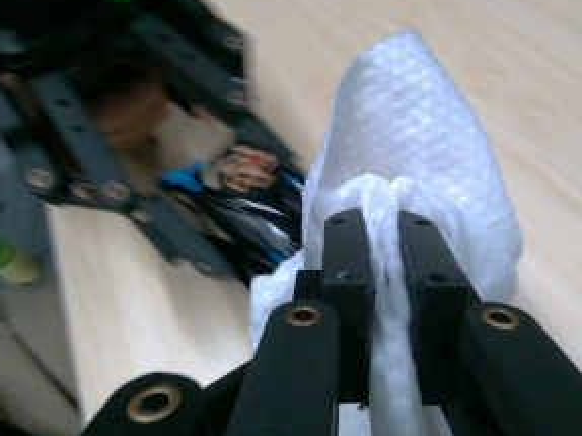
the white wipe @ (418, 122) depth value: 9.7 centimeters.
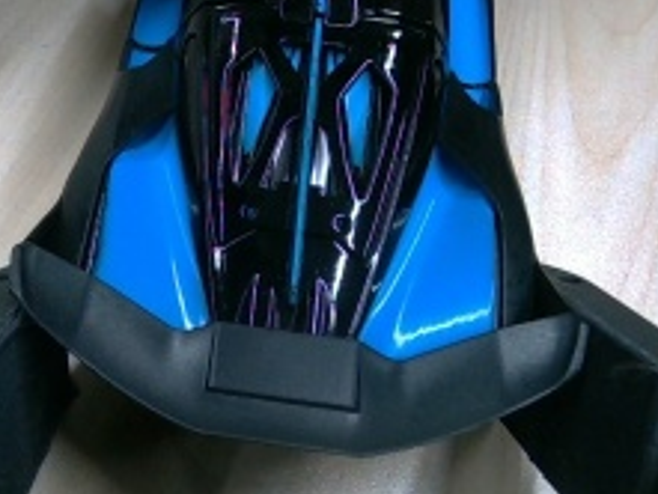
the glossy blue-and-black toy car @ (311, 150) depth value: 8.0 centimeters.
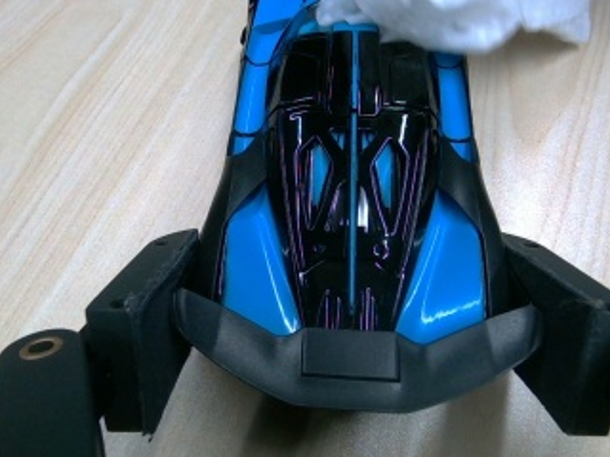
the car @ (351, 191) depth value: 7.9 centimeters.
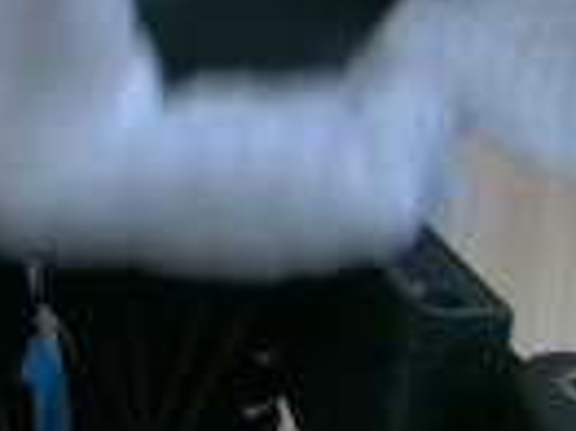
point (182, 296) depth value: 8.2 centimeters.
